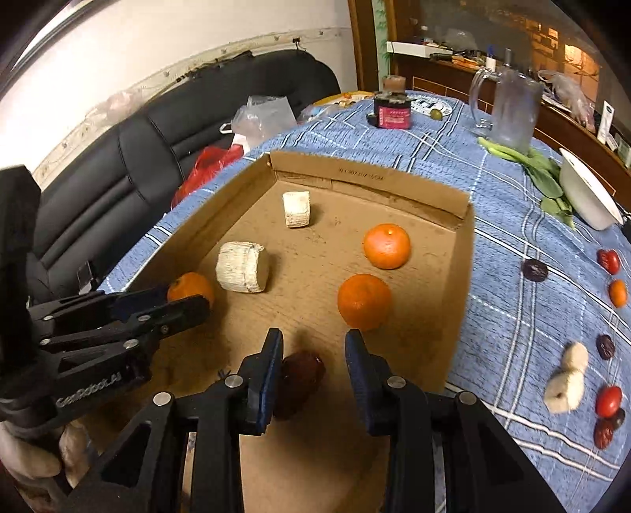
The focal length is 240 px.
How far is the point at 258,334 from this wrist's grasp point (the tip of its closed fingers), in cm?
4.4

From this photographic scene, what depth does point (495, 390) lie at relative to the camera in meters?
0.109

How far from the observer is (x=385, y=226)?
0.161 metres

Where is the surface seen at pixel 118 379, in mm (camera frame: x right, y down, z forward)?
(-74, 41, 64)

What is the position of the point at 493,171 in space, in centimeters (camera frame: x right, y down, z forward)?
(23.7, -13.2, 23.0)

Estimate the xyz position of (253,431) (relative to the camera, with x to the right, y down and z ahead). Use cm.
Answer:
(-1.8, 5.1, 6.4)

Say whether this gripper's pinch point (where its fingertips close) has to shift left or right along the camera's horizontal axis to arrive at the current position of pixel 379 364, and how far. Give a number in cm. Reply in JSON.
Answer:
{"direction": "right", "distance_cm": 2.6}

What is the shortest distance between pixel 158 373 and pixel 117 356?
0.329 feet

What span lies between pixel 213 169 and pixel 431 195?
1.896ft

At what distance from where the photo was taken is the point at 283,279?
176 mm

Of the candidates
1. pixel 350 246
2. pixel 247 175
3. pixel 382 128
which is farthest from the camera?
pixel 382 128

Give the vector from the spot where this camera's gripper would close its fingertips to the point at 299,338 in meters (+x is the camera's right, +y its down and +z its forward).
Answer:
(-0.009, 0.005, 0.020)

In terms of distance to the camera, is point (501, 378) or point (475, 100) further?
point (475, 100)

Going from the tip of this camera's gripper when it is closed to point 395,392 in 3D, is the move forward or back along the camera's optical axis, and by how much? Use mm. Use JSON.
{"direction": "back", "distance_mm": 58}

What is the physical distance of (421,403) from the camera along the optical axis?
0.063 m

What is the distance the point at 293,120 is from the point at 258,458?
778mm

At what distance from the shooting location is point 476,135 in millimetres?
290

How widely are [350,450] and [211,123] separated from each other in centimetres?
105.8

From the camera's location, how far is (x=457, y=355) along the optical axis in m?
0.128

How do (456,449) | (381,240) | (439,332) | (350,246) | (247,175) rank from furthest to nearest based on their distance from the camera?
(247,175), (350,246), (381,240), (439,332), (456,449)

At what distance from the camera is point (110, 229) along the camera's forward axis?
0.705m

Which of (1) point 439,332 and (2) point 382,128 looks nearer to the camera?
(1) point 439,332

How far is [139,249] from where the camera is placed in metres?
0.213

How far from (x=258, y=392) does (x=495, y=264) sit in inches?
7.84

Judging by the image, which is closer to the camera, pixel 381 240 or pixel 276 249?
pixel 381 240

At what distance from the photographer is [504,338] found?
127mm

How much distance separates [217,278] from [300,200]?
8.6 centimetres
